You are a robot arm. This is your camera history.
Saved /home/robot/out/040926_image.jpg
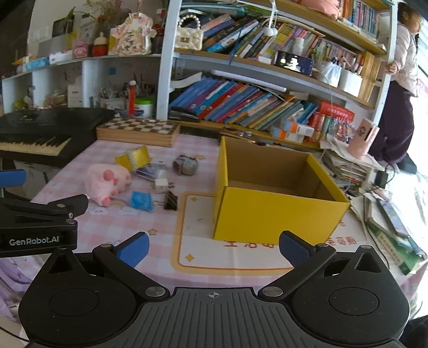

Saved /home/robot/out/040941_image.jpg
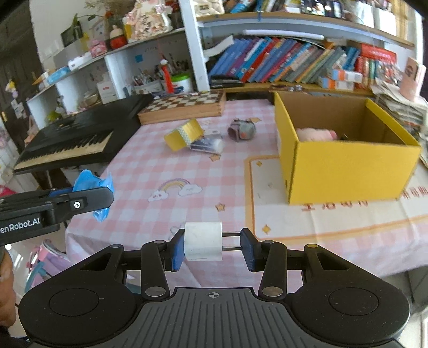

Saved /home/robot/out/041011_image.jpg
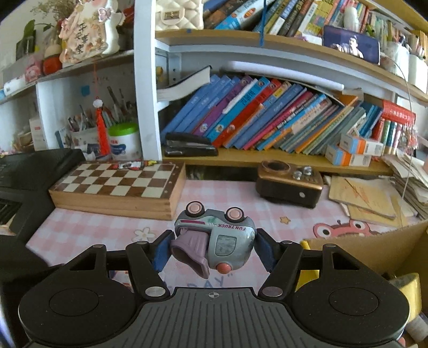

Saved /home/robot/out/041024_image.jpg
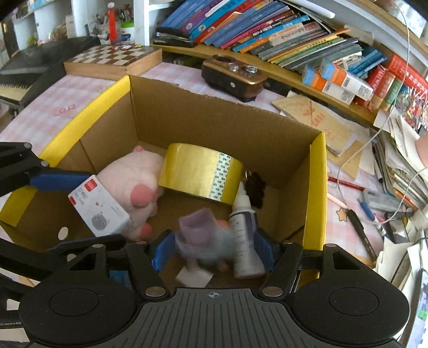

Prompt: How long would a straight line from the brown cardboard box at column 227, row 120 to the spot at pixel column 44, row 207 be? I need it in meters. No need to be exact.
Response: 0.21 m

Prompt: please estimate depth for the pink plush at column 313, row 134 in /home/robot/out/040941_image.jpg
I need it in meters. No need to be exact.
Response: 0.31 m

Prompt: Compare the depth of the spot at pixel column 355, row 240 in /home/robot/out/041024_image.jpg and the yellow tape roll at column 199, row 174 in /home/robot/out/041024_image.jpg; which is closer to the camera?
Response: the yellow tape roll at column 199, row 174 in /home/robot/out/041024_image.jpg

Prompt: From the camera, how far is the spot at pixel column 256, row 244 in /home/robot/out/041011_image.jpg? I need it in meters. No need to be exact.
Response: 0.12 m

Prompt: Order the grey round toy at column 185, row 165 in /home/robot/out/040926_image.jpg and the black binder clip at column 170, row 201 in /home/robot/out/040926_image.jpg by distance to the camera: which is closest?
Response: the black binder clip

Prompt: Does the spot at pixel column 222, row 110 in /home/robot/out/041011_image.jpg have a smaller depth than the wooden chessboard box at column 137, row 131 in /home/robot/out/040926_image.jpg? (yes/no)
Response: yes

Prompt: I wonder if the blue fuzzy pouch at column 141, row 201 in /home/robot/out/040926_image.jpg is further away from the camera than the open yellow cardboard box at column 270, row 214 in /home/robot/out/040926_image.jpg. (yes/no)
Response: yes

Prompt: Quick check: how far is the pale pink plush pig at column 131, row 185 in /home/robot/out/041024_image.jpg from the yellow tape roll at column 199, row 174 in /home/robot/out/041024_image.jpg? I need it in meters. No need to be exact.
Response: 0.06 m

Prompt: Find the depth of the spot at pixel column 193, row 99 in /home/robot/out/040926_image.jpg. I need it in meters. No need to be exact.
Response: 0.77 m

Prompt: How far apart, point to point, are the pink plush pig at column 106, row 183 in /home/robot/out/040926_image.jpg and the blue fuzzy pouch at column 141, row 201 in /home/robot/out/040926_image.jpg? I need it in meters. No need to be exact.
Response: 0.08 m

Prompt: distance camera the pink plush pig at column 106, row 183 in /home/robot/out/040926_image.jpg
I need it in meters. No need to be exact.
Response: 0.35 m

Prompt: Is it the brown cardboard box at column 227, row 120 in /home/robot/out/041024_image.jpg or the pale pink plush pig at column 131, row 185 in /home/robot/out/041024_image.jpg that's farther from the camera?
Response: the brown cardboard box

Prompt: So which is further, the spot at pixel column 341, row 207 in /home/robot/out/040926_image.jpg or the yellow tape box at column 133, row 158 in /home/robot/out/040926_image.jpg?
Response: the yellow tape box at column 133, row 158 in /home/robot/out/040926_image.jpg

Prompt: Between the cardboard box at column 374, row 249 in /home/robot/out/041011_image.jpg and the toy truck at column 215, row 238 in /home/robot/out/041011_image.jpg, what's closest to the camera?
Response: the toy truck

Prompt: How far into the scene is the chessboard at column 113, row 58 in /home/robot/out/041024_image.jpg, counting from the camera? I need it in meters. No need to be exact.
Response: 0.38 m

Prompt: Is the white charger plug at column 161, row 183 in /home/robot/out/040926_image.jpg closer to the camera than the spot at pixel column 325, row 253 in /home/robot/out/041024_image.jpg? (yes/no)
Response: no

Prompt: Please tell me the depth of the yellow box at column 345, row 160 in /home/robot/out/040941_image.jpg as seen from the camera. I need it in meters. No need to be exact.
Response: 0.23 m

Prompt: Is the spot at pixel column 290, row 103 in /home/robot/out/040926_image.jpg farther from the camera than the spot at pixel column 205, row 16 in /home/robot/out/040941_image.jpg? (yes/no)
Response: yes

